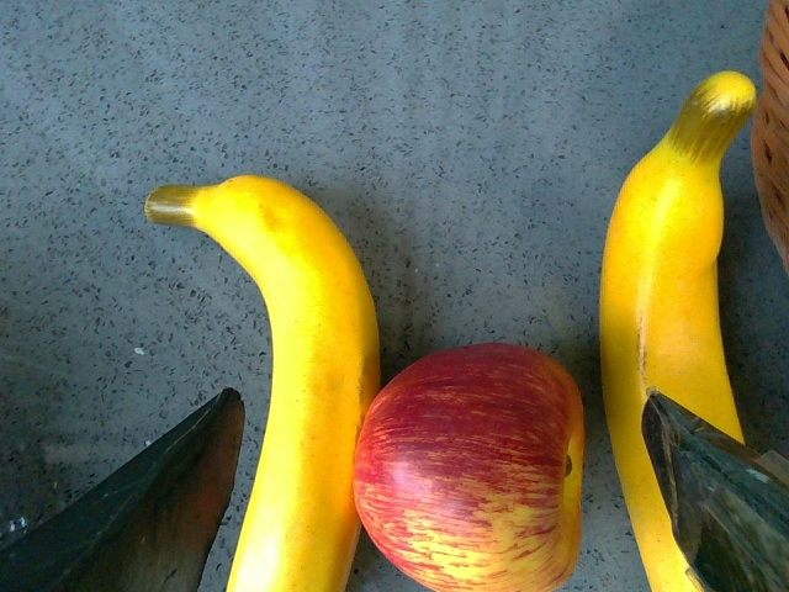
- For moving the long banana at x=666, y=284 to the apple at x=469, y=474, state the direction in the image: up or down. Return JSON.
- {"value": "down"}
- Would the gripper's fingertips pass the bent banana at x=314, y=371 on a forward move of 0.03m? Return JSON.
- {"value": false}
- right or left: which way should the bent banana at x=314, y=371 be moved, in this photo, to come into line with the gripper? Return JSON.
- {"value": "right"}
- Given that the bent banana at x=314, y=371 won't move, must the apple at x=469, y=474 go left or right to reach it? Return JSON.
- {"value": "left"}
